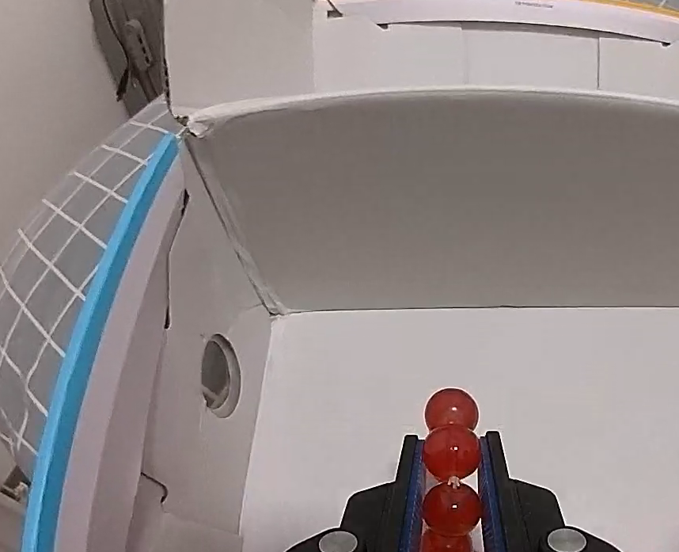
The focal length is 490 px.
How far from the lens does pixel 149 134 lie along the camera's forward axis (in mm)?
407

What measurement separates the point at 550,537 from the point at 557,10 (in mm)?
387

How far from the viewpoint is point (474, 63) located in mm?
347

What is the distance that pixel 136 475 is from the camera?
0.125 m

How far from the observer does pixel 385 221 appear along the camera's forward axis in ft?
0.644

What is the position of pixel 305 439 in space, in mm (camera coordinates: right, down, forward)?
(-17, 72, 209)

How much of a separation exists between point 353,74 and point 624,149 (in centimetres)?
26.2

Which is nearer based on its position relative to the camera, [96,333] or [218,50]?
[96,333]

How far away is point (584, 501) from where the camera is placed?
0.540 feet

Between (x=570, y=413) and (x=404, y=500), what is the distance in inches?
5.55

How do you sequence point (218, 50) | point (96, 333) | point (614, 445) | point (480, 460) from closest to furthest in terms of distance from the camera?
point (480, 460) → point (96, 333) → point (614, 445) → point (218, 50)

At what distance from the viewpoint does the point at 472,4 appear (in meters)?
0.334

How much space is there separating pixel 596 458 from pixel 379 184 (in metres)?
0.145

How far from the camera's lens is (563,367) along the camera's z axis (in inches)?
8.05

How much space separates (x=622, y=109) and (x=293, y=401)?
0.184 metres

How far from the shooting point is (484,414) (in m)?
0.199

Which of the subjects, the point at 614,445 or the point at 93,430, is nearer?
the point at 93,430

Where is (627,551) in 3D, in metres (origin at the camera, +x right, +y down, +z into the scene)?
(0.111, 0.110, 0.146)

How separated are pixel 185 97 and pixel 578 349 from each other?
20.4 centimetres

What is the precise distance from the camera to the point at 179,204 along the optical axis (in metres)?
0.166

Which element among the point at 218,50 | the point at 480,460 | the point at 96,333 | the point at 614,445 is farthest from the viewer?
the point at 218,50

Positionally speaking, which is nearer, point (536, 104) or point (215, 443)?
point (536, 104)

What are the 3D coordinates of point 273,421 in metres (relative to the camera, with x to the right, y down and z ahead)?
(-0.032, 0.066, 0.218)
